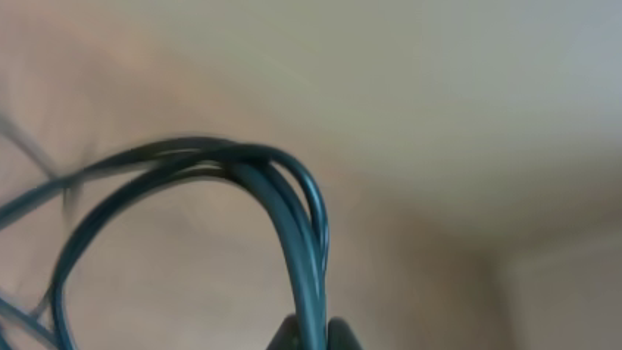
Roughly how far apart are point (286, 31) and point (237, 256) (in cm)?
24.9

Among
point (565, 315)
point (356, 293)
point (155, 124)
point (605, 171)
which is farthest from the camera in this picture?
point (565, 315)

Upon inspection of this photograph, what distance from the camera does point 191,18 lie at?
516 millimetres

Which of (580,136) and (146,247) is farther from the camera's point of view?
(580,136)

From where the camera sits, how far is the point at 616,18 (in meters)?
0.493

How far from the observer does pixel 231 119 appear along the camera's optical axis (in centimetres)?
54.1

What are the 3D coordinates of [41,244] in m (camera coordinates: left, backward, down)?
(0.195, -0.347, 0.051)

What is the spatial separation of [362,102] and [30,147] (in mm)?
380

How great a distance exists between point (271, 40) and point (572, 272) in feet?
2.430

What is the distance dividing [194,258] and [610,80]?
0.524 meters

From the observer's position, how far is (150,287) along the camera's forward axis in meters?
0.398

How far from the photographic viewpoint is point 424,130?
25.64 inches

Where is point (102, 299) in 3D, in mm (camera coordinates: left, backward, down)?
(159, -365, 94)

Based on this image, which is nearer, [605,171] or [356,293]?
[356,293]

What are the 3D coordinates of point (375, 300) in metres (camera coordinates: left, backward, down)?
(-0.084, -0.614, 0.162)

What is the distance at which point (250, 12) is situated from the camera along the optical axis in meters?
0.509

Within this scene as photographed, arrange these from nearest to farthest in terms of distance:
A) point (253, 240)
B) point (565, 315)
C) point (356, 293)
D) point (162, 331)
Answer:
point (162, 331), point (253, 240), point (356, 293), point (565, 315)

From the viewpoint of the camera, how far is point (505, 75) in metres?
0.567

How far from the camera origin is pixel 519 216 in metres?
0.842

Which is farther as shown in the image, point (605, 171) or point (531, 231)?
point (531, 231)

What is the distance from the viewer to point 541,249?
945 mm

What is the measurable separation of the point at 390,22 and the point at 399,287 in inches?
14.12

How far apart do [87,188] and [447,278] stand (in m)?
0.582
